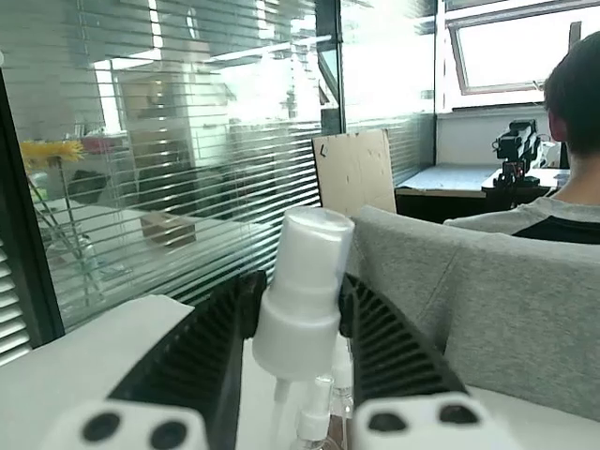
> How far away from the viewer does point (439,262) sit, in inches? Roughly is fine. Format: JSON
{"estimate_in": 19}
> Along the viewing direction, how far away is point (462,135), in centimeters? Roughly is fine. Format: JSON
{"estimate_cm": 189}
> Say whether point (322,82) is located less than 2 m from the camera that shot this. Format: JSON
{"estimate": true}
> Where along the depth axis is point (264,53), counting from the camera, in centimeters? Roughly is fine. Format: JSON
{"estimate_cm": 103}
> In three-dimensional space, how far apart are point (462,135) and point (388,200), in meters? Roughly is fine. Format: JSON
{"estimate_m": 0.68}
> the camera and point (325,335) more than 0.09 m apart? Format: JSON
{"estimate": true}
